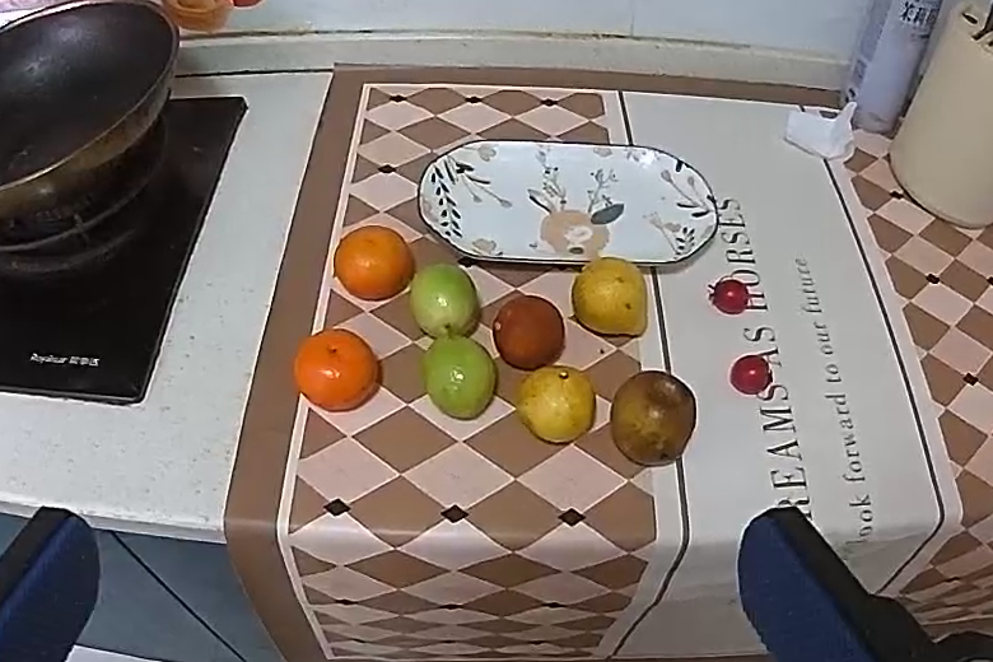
relative to the utensil holder at (979, 117), is the wok left or right in the picture? -> Left
To place the wok at the oval patterned plate at (506, 204), which direction across the image would it travel, left or right? -> Right
